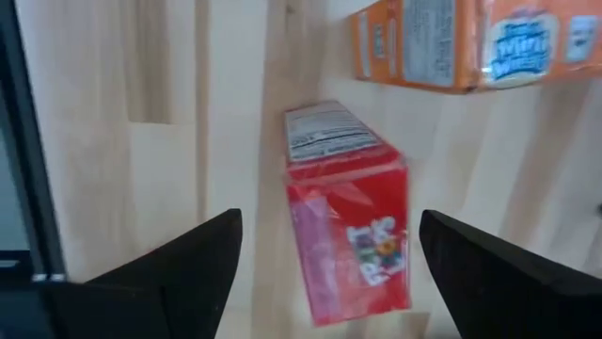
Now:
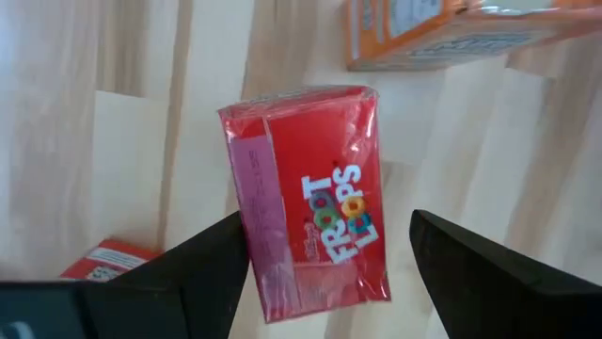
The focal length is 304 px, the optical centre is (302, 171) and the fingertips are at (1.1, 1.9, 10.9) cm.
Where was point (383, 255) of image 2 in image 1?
[407, 277]
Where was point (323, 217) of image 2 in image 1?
[363, 255]
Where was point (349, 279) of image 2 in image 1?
[381, 296]
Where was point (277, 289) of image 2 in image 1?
[326, 304]
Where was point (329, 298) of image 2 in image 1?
[365, 309]
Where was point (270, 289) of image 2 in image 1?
[320, 303]
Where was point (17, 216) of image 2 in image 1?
[77, 234]
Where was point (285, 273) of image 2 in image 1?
[332, 293]
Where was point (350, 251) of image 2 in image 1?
[383, 278]
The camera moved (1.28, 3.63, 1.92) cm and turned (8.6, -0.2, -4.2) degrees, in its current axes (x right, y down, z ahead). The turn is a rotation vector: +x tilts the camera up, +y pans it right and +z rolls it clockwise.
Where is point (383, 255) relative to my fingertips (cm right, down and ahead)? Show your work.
Same point in image 1: (407, 277)
Lens distortion: small
With the camera's turn undone = (407, 277) rotated by (-8.6, 0.2, 4.2) degrees = (405, 340)
Shift in y = 340 - 255 = 85 px
Pixels from centre = 340 - 171 = 169 px
Depth = (focal length * move down - pixels from centre * move ahead) / shift = (304 * 3.63 - 169 * 1.92) / 85 = (1103.52 - 324.48) / 85 = 779.04 / 85 = 9.2 cm
Right of the camera = (x - centre x) * depth / focal length = (383 - 302) * 9.2 / 304 = 2.5 cm
Down from the camera = (y - centre y) * depth / focal length = (255 - 171) * 9.2 / 304 = 2.5 cm
Offset = (right, down, depth) - fingertips = (2.5, 2.5, 9.2) - (1.1, 1.9, 10.9) = (1.4, 0.6, -1.7) cm
Between the fingers? yes
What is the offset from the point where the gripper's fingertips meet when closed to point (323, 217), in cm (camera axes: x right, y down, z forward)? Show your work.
Same point in image 1: (363, 255)
Lens distortion: small
With the camera's turn undone = (363, 255) rotated by (-8.6, 0.2, 4.2) degrees = (359, 311)
Shift in y = 311 - 217 = 94 px
Pixels from centre = 311 - 171 = 140 px
Depth = (focal length * move down - pixels from centre * move ahead) / shift = (304 * 3.63 - 140 * 1.92) / 94 = (1103.52 - 268.8) / 94 = 834.72 / 94 = 8.9 cm
Right of the camera = (x - centre x) * depth / focal length = (323 - 302) * 8.9 / 304 = 0.6 cm
Down from the camera = (y - centre y) * depth / focal length = (217 - 171) * 8.9 / 304 = 1.3 cm
Offset = (right, down, depth) - fingertips = (0.6, 1.3, 8.9) - (1.1, 1.9, 10.9) = (-0.5, -0.6, -2.0) cm
Between the fingers? maybe
